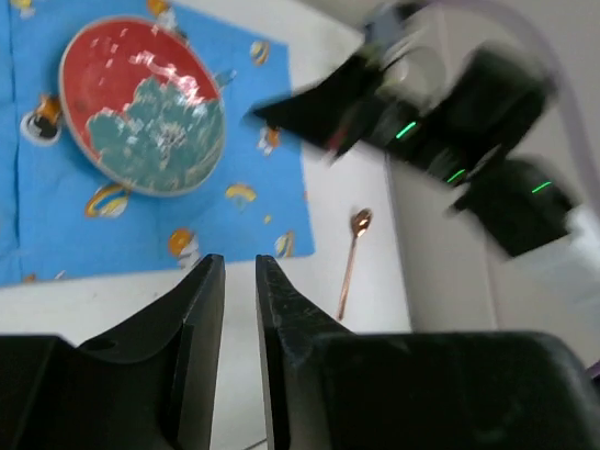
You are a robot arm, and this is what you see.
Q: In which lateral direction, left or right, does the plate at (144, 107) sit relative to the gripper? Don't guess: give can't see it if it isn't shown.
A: Hmm, left.
